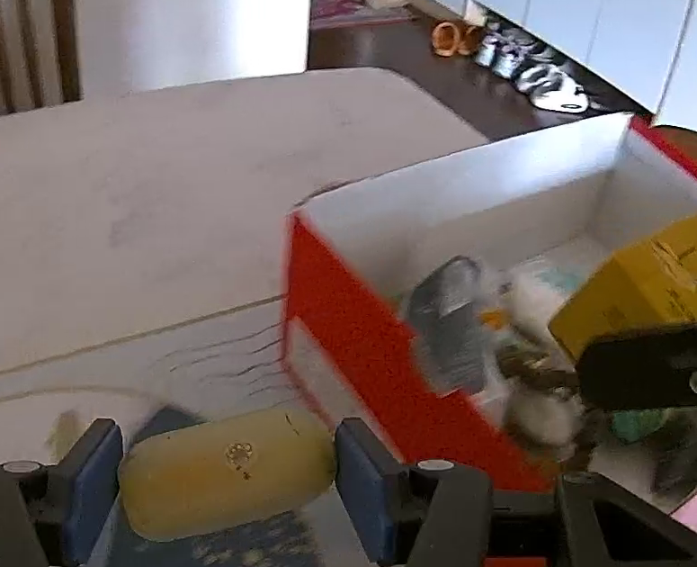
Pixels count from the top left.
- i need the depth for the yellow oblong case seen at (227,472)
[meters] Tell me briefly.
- Maybe 0.137m.
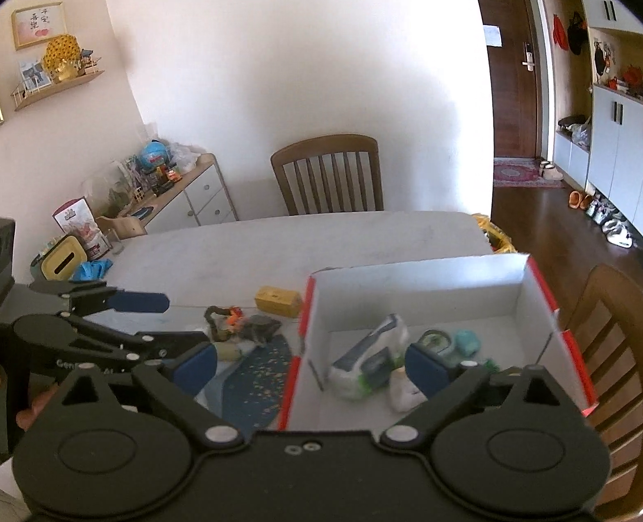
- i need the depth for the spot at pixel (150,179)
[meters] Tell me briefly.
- Maybe 1.172m.
